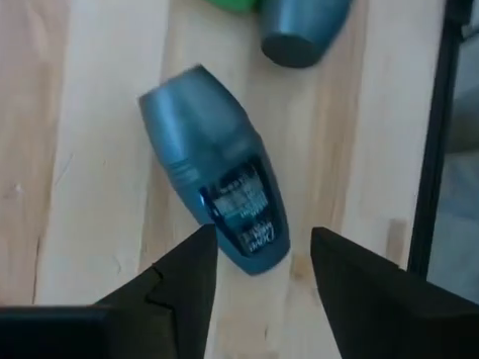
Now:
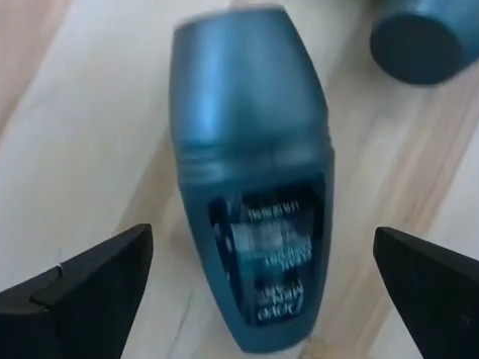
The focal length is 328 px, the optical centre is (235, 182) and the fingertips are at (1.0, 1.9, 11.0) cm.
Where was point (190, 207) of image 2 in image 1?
[185, 200]
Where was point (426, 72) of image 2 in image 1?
[304, 61]
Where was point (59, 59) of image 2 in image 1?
[66, 135]
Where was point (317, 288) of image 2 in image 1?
[281, 219]
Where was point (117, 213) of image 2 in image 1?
[140, 222]
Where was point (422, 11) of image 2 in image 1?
[284, 32]
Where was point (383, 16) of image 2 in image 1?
[264, 33]
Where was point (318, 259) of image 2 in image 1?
[273, 202]
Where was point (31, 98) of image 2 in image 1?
[59, 166]
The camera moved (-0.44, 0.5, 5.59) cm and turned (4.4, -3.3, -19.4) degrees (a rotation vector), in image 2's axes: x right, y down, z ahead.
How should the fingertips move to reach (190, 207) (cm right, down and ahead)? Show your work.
Same point in image 1: (185, 200)
Lens distortion: small
With the camera's turn undone = (185, 200) rotated by (-4.4, 3.3, 19.4) degrees = (196, 210)
Parallax in x = 196 − 190 = 6 px, too small to triangulate
Depth by eye ≈ 8.5 cm
Right of the camera = (x − centre x) × depth ÷ focal length = (190 − 235) × 8.5 ÷ 328 = -1.2 cm
Down from the camera = (y − centre y) × depth ÷ focal length = (207 − 182) × 8.5 ÷ 328 = 0.6 cm
Offset = (right, down, depth) − fingertips = (-1.2, 0.6, 8.5) − (1.0, 1.9, 11.0) = (-2.2, -1.3, -2.5) cm
Between the fingers? no
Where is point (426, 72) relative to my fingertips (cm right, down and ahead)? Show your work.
Same point in image 1: (304, 61)
Lens distortion: small
With the camera's turn undone = (304, 61) rotated by (-4.4, 3.3, 19.4) degrees = (354, 119)
Parallax in x = 354 − 426 = -72 px
Pixels from centre = 354 − 235 = 119 px
Depth = (focal length × move right − pixels from centre × move ahead) ÷ parallax = (328 × (-0.44) − 119 × 5.59) ÷ (-72) = (-144.32 − 665.21) ÷ (-72) = -809.53 ÷ (-72) = 11.2 cm
Right of the camera = (x − centre x) × depth ÷ focal length = (426 − 235) × 11.2 ÷ 328 = 6.5 cm
Down from the camera = (y − centre y) × depth ÷ focal length = (72 − 182) × 11.2 ÷ 328 = -3.8 cm
Offset = (right, down, depth) − fingertips = (6.5, -3.8, 11.2) − (1.0, 1.9, 11.0) = (5.5, -5.7, 0.2) cm
Between the fingers? no
